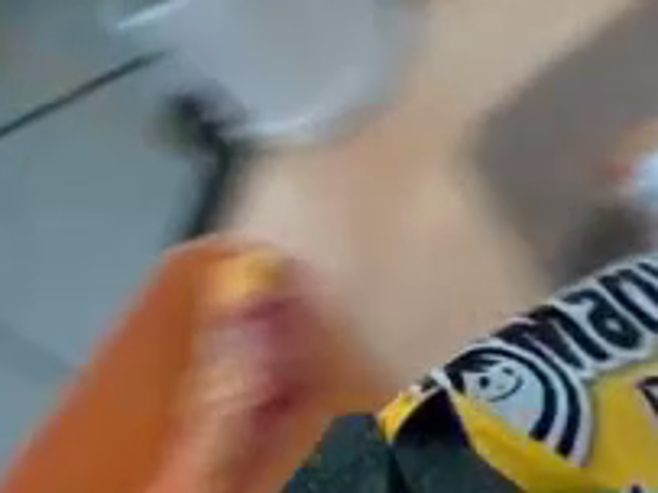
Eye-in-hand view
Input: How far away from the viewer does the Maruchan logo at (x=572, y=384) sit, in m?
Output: 0.106 meters
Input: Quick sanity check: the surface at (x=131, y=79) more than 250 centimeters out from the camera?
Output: yes
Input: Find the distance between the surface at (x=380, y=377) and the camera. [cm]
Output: 52.6 centimeters
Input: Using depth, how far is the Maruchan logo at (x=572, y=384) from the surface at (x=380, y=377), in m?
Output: 0.424 meters
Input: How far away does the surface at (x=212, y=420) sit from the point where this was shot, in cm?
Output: 44.6 centimeters
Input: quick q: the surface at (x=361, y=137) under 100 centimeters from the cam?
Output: yes
